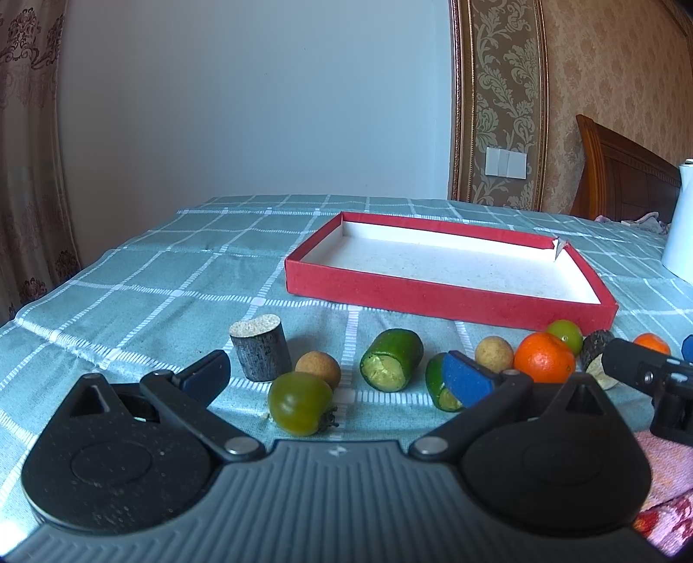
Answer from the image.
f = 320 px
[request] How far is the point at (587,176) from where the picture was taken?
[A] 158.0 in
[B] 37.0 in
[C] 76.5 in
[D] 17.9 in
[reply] B
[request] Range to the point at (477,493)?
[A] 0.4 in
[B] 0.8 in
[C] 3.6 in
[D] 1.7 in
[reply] D
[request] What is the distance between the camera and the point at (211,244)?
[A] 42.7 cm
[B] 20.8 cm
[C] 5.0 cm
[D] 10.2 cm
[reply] A
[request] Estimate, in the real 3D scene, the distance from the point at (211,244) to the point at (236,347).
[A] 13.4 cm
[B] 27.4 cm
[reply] B
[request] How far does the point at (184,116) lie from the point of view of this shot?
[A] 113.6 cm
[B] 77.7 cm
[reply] B
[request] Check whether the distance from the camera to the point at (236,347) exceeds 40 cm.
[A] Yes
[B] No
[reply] B
